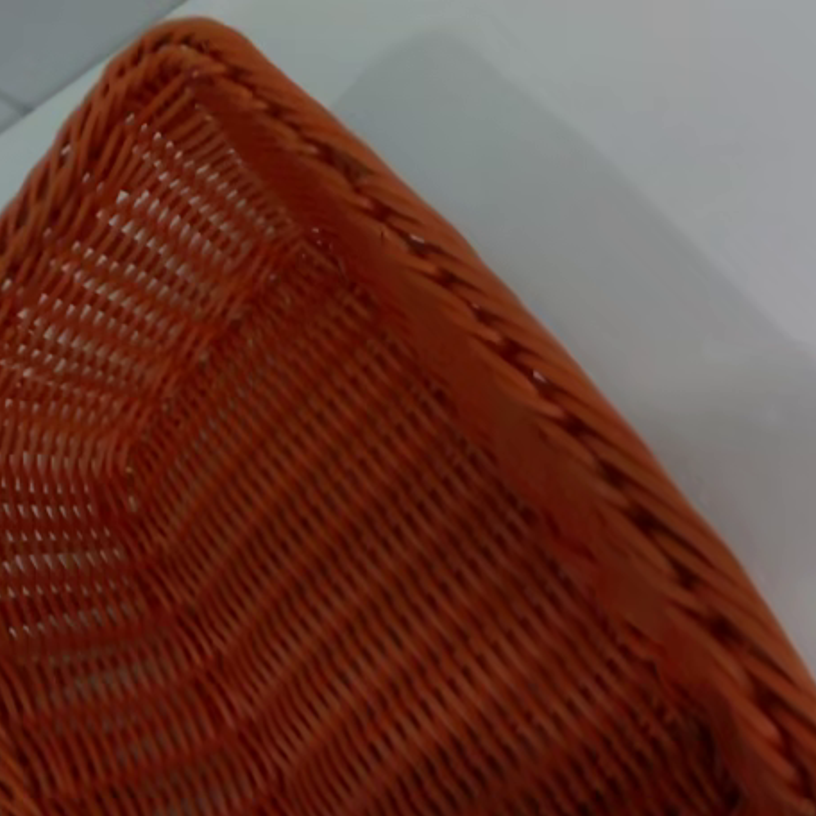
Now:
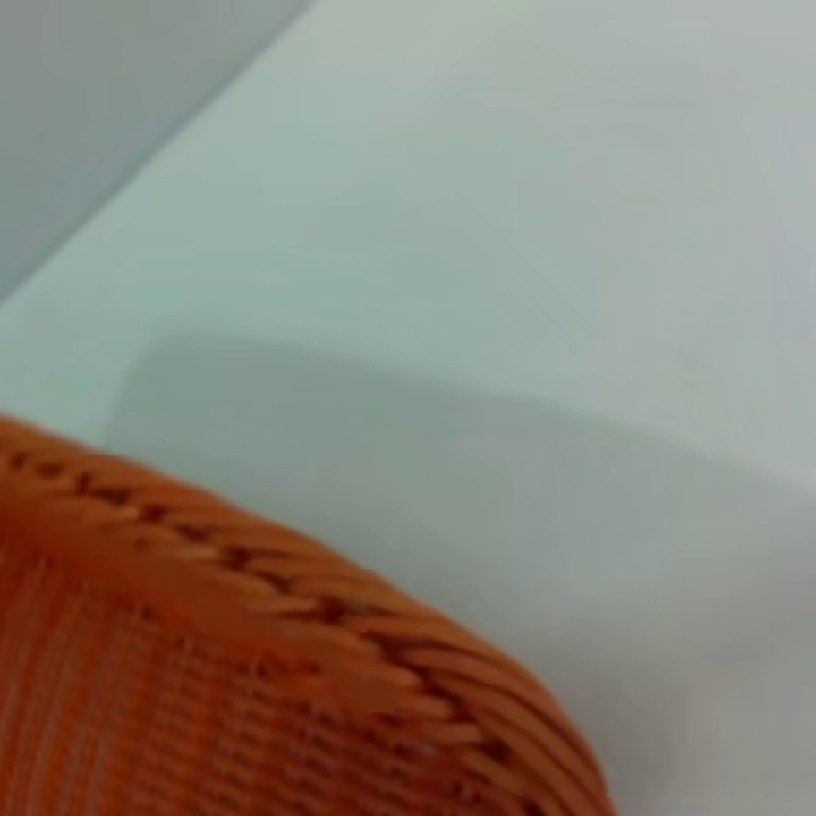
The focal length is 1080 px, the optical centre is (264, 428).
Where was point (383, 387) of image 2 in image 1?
[519, 176]
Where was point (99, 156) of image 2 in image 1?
out of view
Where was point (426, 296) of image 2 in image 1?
[579, 85]
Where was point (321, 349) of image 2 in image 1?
[454, 129]
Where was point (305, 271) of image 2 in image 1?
[444, 42]
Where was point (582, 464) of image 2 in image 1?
[724, 276]
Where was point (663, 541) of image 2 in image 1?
[795, 358]
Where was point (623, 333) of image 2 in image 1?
[788, 151]
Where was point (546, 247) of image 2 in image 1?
[719, 51]
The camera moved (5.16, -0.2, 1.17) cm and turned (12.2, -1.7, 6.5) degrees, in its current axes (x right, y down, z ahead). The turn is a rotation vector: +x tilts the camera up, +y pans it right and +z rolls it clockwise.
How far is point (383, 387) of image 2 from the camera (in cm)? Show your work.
In image 1: (519, 176)
Lens distortion: small
With the camera's turn undone = (519, 176) rotated by (-12.2, 1.7, -6.5) degrees = (529, 381)
Shift in x = 529 − 383 = 146 px
Pixels from centre = 529 − 264 = 265 px
Depth = (focal length × move right − pixels from centre × move ahead) ÷ shift = (1080 × 5.16 − 265 × 1.17) ÷ 146 = (5572.8 − 310.05) ÷ 146 = 5262.75 ÷ 146 = 36.0 cm
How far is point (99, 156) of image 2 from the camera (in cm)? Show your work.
In image 1: out of view, so can't triangulate
Estimated depth ≈ 50.7 cm
